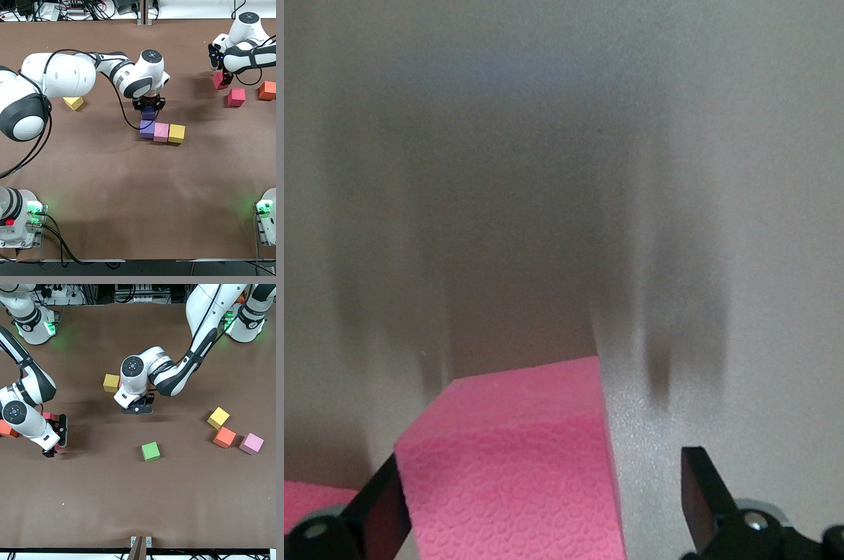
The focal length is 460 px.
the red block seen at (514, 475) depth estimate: 126 mm
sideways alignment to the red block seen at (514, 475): 8 mm to the left
